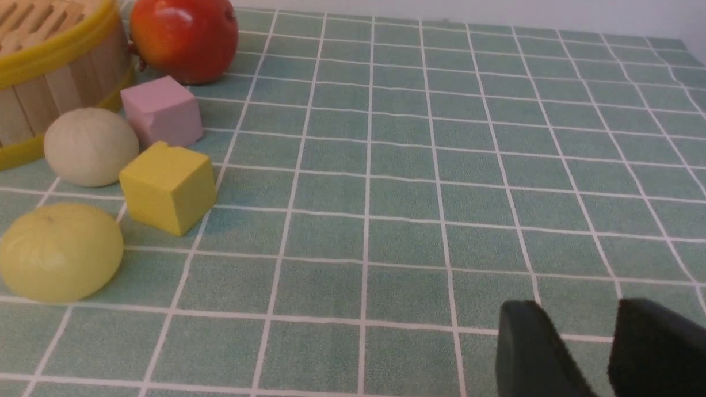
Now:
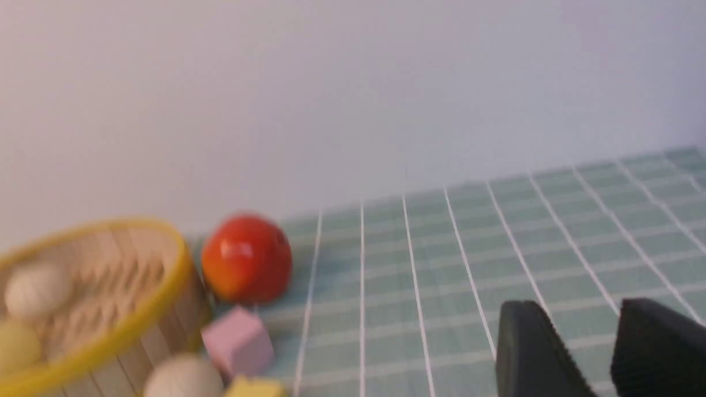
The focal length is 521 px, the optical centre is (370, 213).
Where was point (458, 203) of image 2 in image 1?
[431, 37]
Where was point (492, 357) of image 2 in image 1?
[435, 189]
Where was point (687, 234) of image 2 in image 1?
[652, 117]
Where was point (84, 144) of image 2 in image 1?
out of view
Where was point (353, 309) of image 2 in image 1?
[299, 109]
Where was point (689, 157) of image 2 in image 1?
[672, 50]
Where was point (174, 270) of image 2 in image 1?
[96, 13]
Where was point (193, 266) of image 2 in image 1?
[119, 17]
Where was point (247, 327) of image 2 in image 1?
[176, 94]
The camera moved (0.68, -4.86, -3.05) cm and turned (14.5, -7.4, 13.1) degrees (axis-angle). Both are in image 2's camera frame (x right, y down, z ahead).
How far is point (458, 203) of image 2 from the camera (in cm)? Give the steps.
Same point in image 1: (431, 37)
Lens distortion: small
Corrected for the turn = (431, 37) rotated by (-14.5, 7.4, -13.1) degrees = (469, 156)
Parallax in y = 156 - 203 = -47 px
Pixels from centre = 156 - 213 = -57 px
Depth = (focal length × move down - pixels from centre × move ahead) / parallax = (521 × (-4.86) - (-57) × (-3.05)) / (-47) = (-2532.06 - 173.85) / (-47) = -2705.91 / (-47) = 57.6 cm
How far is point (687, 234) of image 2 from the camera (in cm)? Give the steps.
Same point in image 1: (652, 117)
Lens distortion: small
Corrected for the turn = (652, 117) rotated by (-14.5, 7.4, -13.1) degrees = (719, 175)
Parallax in y = 175 - 234 = -59 px
Pixels from centre = 175 - 213 = -38 px
Depth = (focal length × move down - pixels from centre × move ahead) / parallax = (521 × (-4.86) - (-38) × (-3.05)) / (-59) = (-2532.06 - 115.9) / (-59) = -2647.96 / (-59) = 44.9 cm
